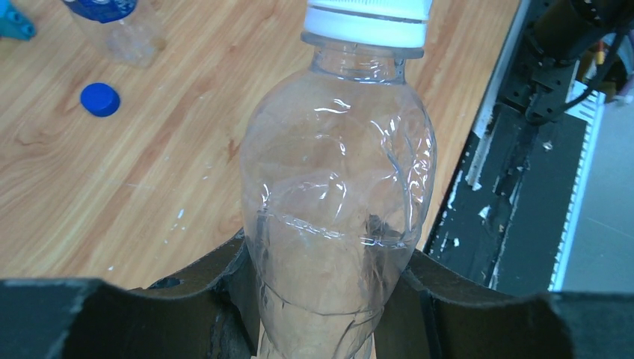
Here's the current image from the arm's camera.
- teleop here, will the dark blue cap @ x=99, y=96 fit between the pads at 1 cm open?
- No.
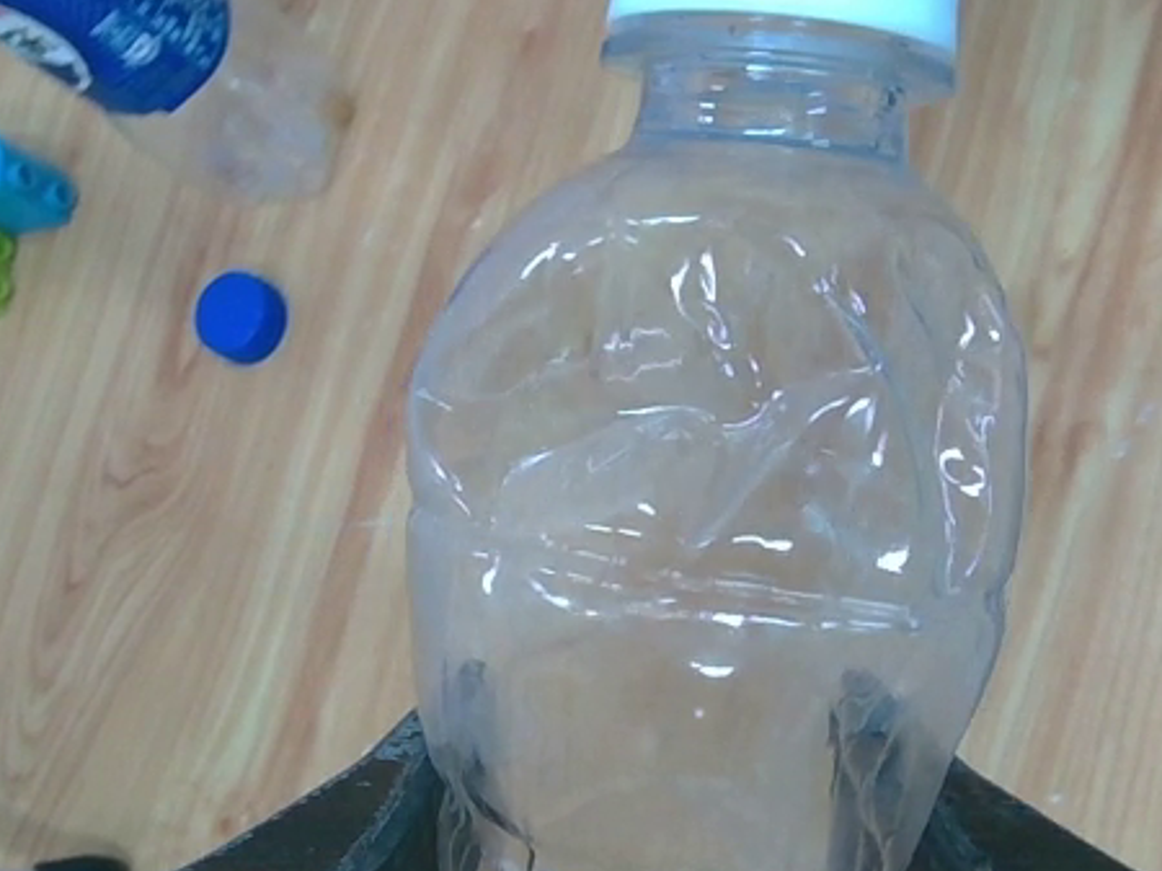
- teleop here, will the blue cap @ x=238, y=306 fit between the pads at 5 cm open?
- Yes.
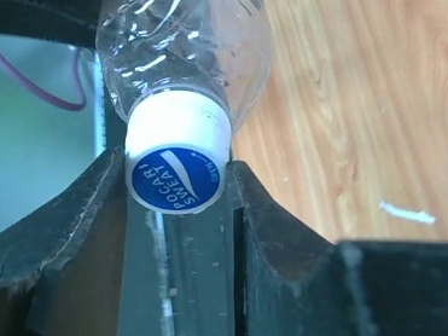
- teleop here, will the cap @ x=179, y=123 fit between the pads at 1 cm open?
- No.
